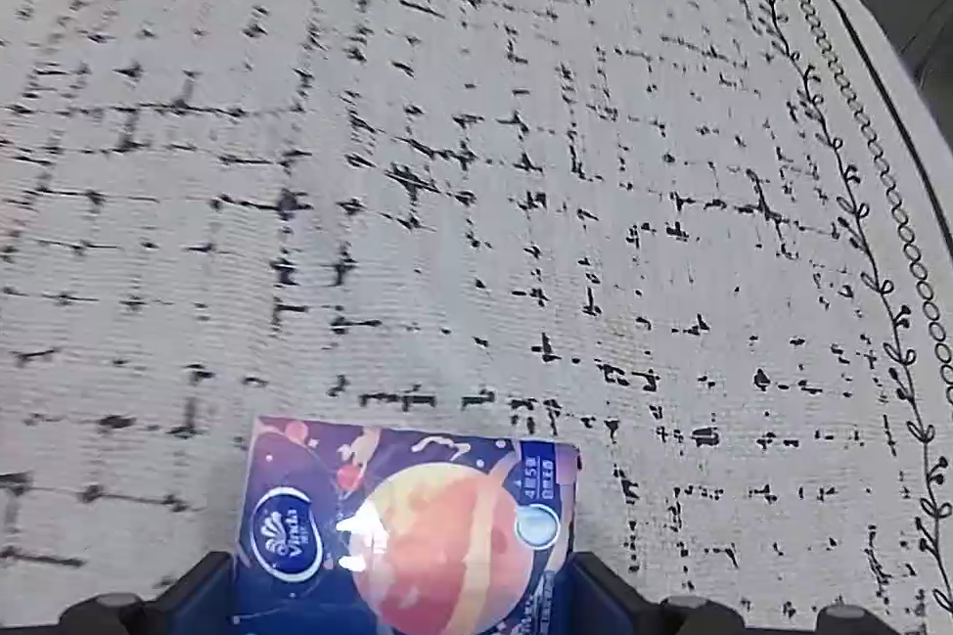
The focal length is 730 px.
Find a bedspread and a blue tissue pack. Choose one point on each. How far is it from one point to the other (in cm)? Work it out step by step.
Bedspread: at (150, 139), depth: about 22.8 cm
Blue tissue pack: at (384, 545), depth: about 14.1 cm
Gap in the image plane: about 14.3 cm
Depth gap = 22.8 - 14.1 = 8.7 cm
Distance = sqrt(gap in the image plane^2 + depth gap^2) = sqrt(14.3^2 + 8.7^2) = 16.7 cm
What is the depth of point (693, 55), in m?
0.30
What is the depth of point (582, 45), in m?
0.29
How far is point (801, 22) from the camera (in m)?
0.34
